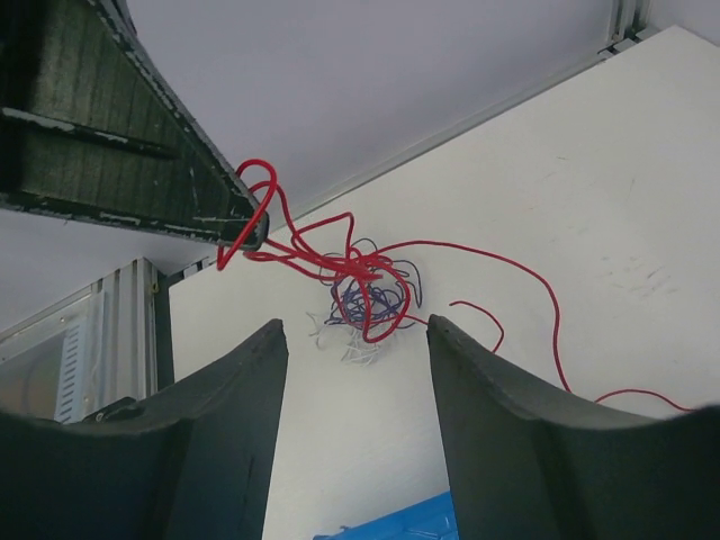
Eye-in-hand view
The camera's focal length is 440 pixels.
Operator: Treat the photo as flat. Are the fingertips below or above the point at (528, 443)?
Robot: above
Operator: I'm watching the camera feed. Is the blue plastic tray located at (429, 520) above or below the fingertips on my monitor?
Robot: below
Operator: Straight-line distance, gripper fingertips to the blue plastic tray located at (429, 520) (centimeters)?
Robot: 15.6
